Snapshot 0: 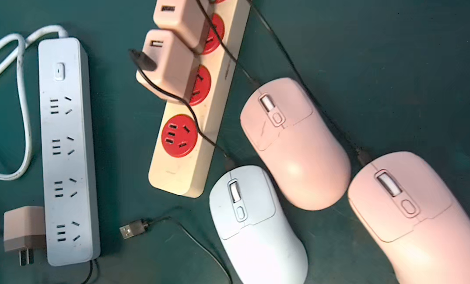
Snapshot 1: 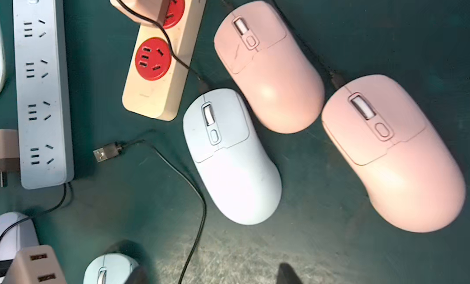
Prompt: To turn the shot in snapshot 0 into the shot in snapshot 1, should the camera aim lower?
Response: Yes

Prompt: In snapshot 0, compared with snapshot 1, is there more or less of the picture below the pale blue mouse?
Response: Less

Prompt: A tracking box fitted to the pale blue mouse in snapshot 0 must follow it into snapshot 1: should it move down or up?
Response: Up

